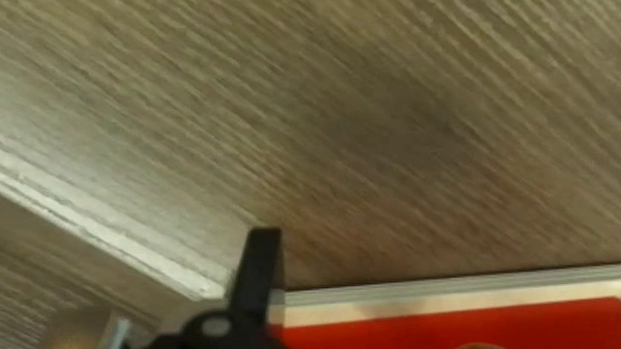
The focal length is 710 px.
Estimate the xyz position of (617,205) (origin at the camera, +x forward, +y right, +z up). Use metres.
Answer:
(0.223, 0.100, -0.010)

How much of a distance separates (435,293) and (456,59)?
0.257 ft

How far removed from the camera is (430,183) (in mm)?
221

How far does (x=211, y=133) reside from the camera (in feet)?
0.702

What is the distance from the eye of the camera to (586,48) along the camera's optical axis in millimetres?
198

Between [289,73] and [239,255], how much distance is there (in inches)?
2.60

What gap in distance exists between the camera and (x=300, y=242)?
0.232 meters

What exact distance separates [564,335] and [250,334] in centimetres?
13.7

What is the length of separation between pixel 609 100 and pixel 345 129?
79 millimetres

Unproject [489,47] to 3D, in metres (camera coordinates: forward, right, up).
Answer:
(0.199, 0.051, 0.036)

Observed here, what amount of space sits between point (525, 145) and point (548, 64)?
27 millimetres

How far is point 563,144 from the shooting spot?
213mm

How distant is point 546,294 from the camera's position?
0.230 metres

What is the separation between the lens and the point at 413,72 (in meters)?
0.203

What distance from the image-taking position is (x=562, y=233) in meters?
0.229

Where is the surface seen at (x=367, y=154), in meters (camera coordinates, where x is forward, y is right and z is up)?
(0.216, 0.017, 0.006)

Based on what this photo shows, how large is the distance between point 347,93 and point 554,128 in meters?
0.064

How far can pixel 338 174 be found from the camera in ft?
0.721
